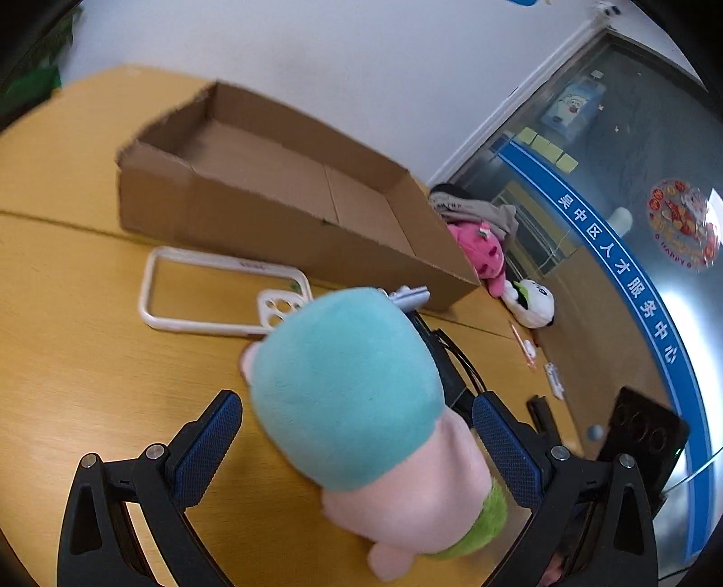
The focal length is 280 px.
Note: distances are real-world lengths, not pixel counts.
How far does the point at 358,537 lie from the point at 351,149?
22.62 inches

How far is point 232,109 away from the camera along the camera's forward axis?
35.1 cm

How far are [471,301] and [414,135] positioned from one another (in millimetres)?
749

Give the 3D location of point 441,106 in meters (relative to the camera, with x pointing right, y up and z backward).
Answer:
(0.317, 0.770, -0.800)

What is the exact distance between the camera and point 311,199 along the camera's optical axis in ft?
1.240

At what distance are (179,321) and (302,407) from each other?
0.114 meters

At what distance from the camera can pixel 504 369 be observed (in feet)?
1.493

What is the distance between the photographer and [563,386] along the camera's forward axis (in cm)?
66.4

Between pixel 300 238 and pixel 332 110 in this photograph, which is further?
pixel 332 110

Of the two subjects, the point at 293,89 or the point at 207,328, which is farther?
the point at 293,89

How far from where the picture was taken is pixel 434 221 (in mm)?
472

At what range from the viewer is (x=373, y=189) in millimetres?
569

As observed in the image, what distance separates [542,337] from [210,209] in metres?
0.938

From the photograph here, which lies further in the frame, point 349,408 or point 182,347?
point 182,347

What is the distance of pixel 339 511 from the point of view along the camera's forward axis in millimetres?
129

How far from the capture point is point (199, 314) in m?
0.185

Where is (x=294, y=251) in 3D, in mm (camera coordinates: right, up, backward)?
(-57, 54, -245)
